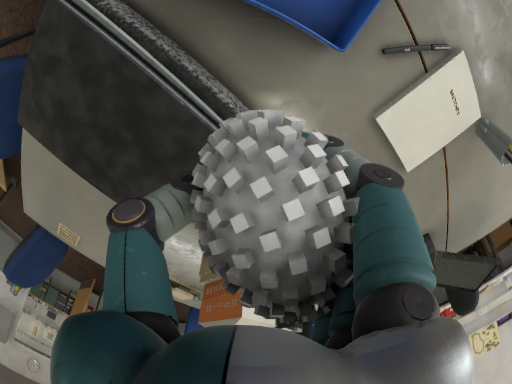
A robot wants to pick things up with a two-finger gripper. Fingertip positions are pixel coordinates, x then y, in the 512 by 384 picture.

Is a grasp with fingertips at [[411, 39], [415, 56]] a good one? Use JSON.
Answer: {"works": true}

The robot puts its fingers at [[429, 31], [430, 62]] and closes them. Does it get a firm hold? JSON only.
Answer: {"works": true}

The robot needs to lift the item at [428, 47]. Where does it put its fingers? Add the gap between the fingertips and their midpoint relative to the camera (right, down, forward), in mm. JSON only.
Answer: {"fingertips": [[415, 37], [417, 56]], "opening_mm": 32, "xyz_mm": [245, -221, 223]}

